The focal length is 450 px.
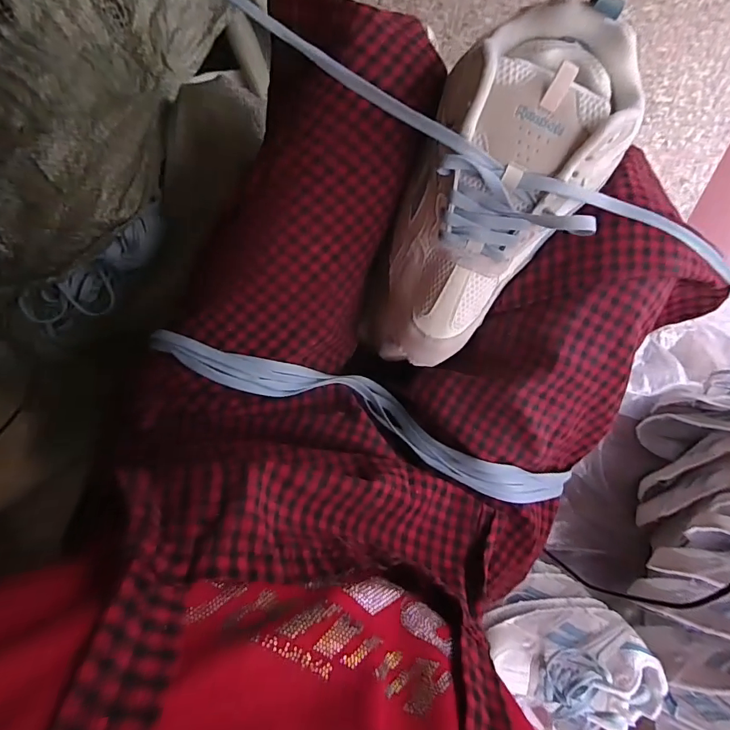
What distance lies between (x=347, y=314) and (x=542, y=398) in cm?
16.3

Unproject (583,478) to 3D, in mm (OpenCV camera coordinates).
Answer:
(364, 188, 743)

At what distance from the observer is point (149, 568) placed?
19.0 centimetres

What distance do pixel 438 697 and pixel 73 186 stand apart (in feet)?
1.515

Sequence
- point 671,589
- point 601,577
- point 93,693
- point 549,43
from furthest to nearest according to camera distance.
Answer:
point 601,577, point 671,589, point 549,43, point 93,693

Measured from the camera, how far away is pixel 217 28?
0.526 meters

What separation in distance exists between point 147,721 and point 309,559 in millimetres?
102

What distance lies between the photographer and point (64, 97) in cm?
39.2

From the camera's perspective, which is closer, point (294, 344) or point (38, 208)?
point (294, 344)

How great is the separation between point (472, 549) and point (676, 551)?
1.482ft

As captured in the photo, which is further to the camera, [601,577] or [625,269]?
[601,577]

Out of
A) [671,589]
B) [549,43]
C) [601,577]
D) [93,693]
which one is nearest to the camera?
[93,693]

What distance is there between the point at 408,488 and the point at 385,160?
0.760 feet

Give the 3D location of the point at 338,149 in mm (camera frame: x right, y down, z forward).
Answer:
(-18, -145, 300)

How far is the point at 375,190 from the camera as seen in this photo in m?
0.317

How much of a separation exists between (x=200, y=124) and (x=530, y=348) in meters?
0.378

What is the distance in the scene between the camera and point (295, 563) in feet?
0.780

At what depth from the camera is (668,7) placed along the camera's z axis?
78.9 cm

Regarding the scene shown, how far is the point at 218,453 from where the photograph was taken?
1.040ft

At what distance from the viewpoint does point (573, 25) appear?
272 millimetres

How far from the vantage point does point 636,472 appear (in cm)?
74.8

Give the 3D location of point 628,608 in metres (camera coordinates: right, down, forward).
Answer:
(0.450, 0.417, 0.764)
